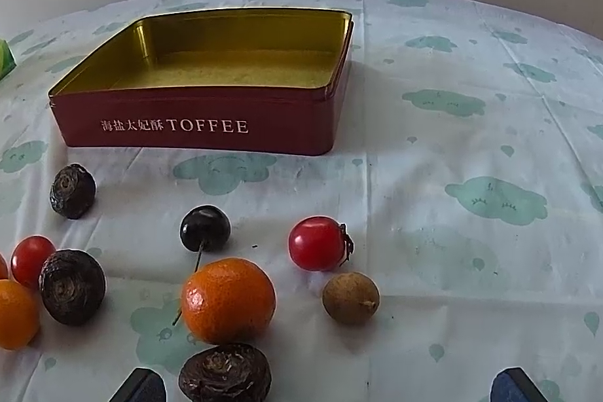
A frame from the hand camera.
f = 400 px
Tell me the width of the small brown fruit @ x=351, y=296 in the real world. I need it in centimeters.
2.6 cm.
How far back from the lens is the large orange @ x=231, y=298?
(A) 9.2 cm (B) 15.8 cm
(B) 15.8 cm
Is the tomato @ x=318, y=242's width under 1 cm?
(A) Yes (B) No
(B) No
Of the two, the wrinkled fruit @ x=224, y=381 and the tomato @ x=318, y=242, which is closest to the camera?
(A) the wrinkled fruit (B) the tomato
(A) the wrinkled fruit
distance camera the small brown fruit @ x=351, y=296
(A) 18.0 cm (B) 9.0 cm (C) 12.8 cm
(A) 18.0 cm
